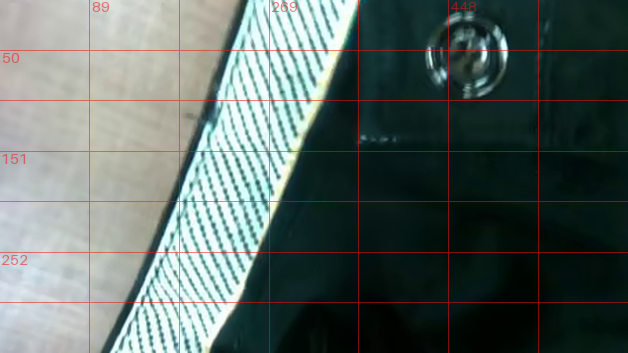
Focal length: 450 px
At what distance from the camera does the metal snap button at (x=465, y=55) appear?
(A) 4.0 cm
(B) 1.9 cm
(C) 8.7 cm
(C) 8.7 cm
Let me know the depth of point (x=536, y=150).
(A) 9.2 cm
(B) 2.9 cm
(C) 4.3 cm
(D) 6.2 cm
(A) 9.2 cm
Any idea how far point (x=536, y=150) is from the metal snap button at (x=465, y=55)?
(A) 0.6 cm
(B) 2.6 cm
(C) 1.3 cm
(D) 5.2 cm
(B) 2.6 cm
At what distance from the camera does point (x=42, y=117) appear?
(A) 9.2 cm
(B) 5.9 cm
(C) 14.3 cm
(A) 9.2 cm
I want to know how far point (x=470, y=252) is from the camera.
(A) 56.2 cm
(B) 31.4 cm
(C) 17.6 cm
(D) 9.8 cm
(D) 9.8 cm
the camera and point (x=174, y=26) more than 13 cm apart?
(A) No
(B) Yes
(A) No
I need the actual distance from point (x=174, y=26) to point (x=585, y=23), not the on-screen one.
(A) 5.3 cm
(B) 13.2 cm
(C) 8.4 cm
(C) 8.4 cm
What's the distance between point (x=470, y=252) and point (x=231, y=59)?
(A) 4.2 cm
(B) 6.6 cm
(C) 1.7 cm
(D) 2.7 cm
(B) 6.6 cm
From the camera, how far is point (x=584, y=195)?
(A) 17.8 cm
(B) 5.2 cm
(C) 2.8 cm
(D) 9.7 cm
(D) 9.7 cm
